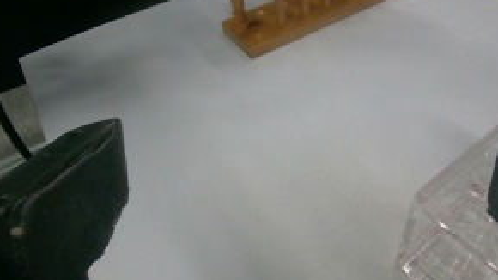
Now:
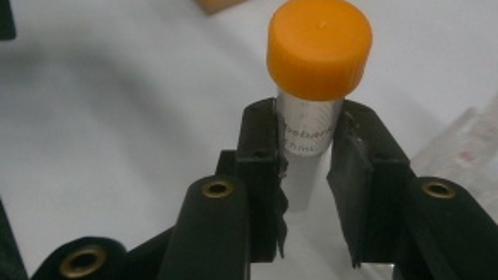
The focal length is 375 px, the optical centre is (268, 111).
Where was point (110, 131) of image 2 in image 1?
[165, 162]
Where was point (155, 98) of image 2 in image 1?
[205, 132]
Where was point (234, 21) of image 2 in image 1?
[276, 62]
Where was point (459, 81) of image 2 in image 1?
out of view
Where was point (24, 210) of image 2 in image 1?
hidden
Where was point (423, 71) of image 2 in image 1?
[463, 98]
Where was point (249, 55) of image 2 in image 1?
[291, 91]
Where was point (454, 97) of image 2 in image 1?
out of view
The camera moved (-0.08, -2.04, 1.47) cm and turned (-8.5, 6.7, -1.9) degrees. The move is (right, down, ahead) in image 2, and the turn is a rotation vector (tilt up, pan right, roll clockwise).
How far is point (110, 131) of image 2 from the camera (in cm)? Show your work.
In image 1: (165, 162)
Lens distortion: small
With the camera's turn undone = (165, 162) rotated by (8.5, -6.7, 1.9) degrees = (116, 103)
Parallax in y = 103 - 131 = -28 px
Pixels from centre = 103 - 111 = -8 px
Depth = (focal length × move down - pixels from centre × move ahead) / parallax = (375 × (-2.04) - (-8) × 1.47) / (-28) = (-765 - (-11.76)) / (-28) = -753.24 / (-28) = 26.9 cm
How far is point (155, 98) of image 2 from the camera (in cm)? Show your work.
In image 1: (205, 132)
Lens distortion: small
With the camera's turn undone = (205, 132) rotated by (8.5, -6.7, 1.9) degrees = (159, 73)
Parallax in y = 73 - 98 = -25 px
Pixels from centre = 73 - 111 = -38 px
Depth = (focal length × move down - pixels from centre × move ahead) / parallax = (375 × (-2.04) - (-38) × 1.47) / (-25) = (-765 - (-55.86)) / (-25) = -709.14 / (-25) = 28.4 cm
